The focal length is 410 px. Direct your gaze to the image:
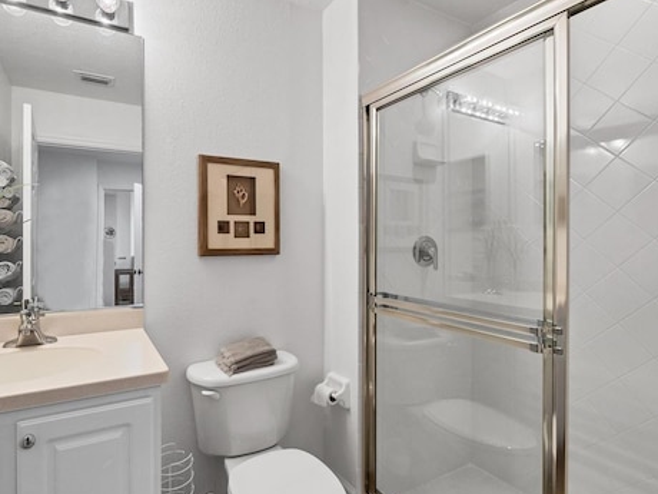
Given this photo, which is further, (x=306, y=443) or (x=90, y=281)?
(x=306, y=443)

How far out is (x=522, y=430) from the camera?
1451 mm

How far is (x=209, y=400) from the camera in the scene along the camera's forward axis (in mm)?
1533

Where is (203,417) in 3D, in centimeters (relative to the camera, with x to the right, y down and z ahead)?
(-49, 66, 156)

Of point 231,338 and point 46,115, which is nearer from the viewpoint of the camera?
point 46,115

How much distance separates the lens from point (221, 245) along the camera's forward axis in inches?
68.7

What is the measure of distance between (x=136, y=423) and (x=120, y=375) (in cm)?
14

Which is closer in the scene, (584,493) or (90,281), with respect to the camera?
(90,281)

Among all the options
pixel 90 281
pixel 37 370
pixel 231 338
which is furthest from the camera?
pixel 231 338

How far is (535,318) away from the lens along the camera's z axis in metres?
1.29

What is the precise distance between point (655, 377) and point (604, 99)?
3.60ft

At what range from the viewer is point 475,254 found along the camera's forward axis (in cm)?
156

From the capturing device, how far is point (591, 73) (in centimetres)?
181

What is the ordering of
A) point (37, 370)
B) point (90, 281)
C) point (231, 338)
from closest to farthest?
point (37, 370) → point (90, 281) → point (231, 338)

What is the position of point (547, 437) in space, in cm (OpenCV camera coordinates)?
(63, 56, 128)

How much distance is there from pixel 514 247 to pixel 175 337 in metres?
1.31

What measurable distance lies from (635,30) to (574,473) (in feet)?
5.88

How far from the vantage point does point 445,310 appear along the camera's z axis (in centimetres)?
160

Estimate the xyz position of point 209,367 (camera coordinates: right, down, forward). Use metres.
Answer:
(-0.49, 0.49, 1.63)

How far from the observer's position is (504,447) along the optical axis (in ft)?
5.10

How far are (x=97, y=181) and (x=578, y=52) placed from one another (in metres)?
1.93

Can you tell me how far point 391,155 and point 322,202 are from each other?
16.8 inches

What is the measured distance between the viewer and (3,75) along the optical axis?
1.38 meters
